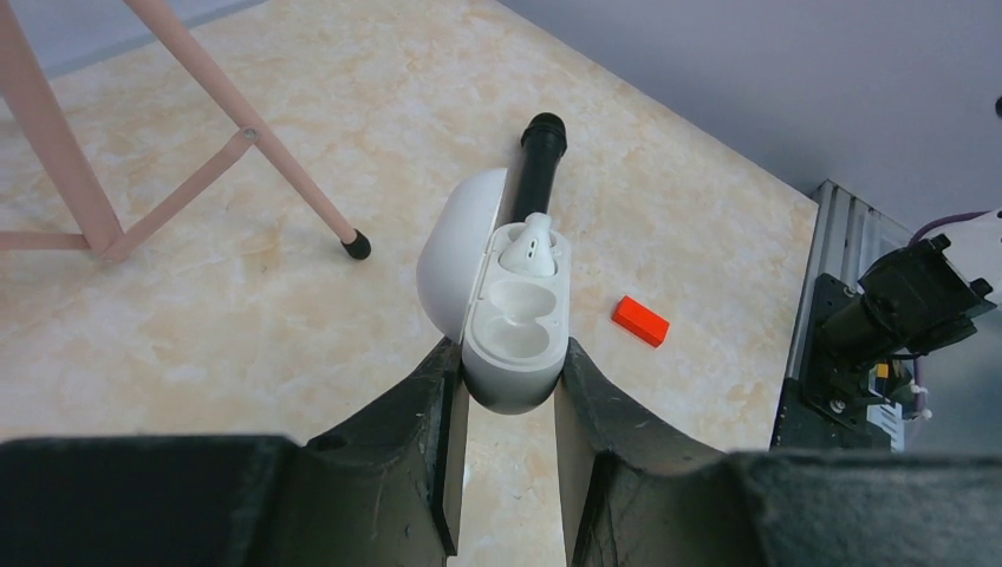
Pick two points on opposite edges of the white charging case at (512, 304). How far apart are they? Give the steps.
Real size ≈ 5.4 cm
Edge pixels: (451, 194), (555, 382)
Size in the image = sqrt((555 - 451)^2 + (382 - 194)^2) = 215 px
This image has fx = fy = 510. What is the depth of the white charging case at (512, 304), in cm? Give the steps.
Distance from the camera = focal length * real size / size in the image = 510 * 5.4 / 215 = 12.8 cm
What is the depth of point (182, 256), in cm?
38.8
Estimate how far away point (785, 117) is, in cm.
71.9
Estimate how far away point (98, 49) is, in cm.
47.8
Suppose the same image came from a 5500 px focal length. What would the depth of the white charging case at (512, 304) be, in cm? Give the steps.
Distance from the camera = focal length * real size / size in the image = 5500 * 5.4 / 215 = 138.1 cm
